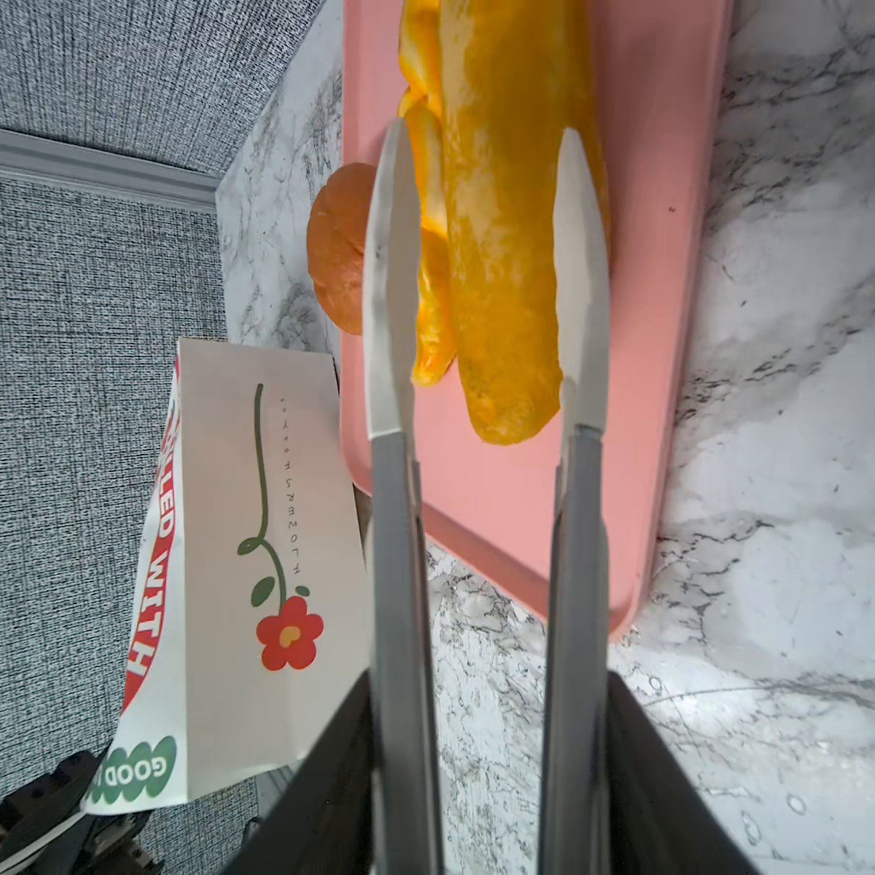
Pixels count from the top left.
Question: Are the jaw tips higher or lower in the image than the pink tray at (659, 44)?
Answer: lower

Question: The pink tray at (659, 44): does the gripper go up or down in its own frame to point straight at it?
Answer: up

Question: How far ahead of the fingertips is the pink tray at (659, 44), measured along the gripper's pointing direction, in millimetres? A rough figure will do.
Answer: ~148 mm

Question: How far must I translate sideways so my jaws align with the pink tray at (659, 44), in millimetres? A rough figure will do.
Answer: 61 mm to the right

